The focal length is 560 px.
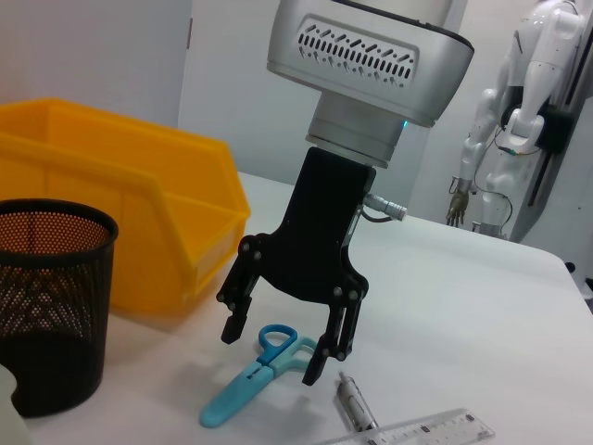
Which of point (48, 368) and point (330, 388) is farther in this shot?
point (330, 388)

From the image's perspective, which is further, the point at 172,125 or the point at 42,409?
the point at 172,125

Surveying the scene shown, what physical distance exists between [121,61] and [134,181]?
34.8cm

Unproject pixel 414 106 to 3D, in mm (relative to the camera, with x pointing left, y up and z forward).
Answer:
(-60, 57, 274)

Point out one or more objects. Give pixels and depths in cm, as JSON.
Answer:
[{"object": "scissors", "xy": [248, 378], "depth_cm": 38.6}, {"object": "pen holder", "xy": [49, 297], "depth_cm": 30.2}]

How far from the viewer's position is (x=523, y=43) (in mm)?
1784

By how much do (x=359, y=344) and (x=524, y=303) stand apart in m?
0.243

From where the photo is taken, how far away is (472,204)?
2240 millimetres

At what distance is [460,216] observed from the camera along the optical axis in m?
2.329

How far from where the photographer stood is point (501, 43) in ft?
7.387

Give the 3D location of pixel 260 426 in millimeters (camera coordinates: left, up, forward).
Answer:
(18, -126, 355)

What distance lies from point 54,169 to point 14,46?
0.171 meters

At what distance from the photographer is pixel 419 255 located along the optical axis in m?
0.685

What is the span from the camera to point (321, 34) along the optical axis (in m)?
0.276

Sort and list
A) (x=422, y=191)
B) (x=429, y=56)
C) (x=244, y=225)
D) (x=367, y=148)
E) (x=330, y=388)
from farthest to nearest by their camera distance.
(x=422, y=191) > (x=244, y=225) > (x=330, y=388) > (x=367, y=148) > (x=429, y=56)

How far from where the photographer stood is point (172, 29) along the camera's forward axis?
31.21 inches

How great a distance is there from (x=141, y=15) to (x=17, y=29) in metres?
0.220

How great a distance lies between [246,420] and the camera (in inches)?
14.08
